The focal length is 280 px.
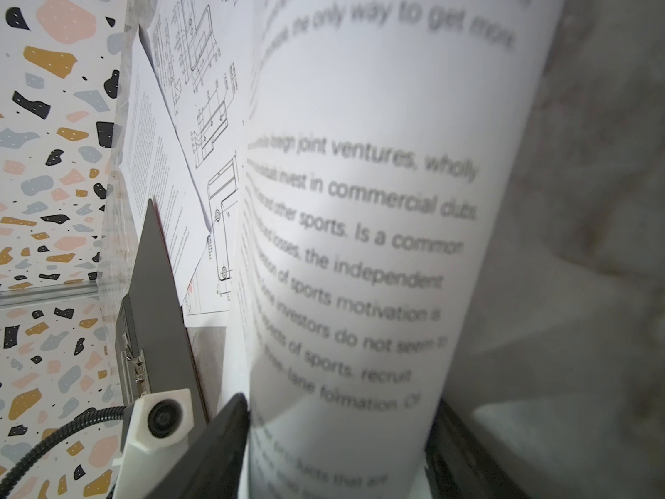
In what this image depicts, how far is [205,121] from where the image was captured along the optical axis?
0.691 ft

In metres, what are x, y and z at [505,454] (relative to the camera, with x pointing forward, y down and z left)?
(0.080, 0.055, -0.050)

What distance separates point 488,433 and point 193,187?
24.7 centimetres

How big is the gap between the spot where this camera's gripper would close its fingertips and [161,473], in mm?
162

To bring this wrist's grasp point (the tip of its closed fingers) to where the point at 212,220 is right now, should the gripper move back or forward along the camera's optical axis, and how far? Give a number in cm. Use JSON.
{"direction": "forward", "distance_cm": 11.9}

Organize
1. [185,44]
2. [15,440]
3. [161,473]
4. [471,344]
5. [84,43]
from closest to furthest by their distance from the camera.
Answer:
[471,344]
[161,473]
[185,44]
[84,43]
[15,440]

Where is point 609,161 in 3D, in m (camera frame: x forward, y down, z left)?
(0.061, -0.018, -0.062)

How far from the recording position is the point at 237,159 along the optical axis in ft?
0.589

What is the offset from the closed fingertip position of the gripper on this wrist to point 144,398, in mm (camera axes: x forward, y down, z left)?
(101, 46, 130)

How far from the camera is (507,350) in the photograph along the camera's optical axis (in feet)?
0.256

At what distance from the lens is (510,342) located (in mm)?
77

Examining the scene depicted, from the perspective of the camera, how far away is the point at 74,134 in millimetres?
502

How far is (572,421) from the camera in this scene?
6.9cm

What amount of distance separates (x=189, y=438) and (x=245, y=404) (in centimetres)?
24.4

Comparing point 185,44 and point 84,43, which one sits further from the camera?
point 84,43

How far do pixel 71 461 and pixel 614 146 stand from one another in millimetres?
1029

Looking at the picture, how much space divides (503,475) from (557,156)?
7.0 cm

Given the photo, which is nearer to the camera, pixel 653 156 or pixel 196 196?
pixel 653 156

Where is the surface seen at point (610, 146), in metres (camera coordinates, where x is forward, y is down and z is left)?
(0.061, -0.021, -0.062)

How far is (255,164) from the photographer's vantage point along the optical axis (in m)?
0.075

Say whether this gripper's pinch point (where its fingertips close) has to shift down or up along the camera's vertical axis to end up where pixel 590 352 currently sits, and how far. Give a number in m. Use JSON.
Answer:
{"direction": "up", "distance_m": 0.027}

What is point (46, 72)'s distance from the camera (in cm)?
41.7

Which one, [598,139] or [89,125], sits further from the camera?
[89,125]

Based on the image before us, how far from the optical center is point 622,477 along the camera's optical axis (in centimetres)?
6.3

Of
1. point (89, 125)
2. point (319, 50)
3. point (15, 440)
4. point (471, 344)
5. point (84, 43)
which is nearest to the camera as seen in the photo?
point (319, 50)

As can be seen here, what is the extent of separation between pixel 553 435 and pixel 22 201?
2.749ft
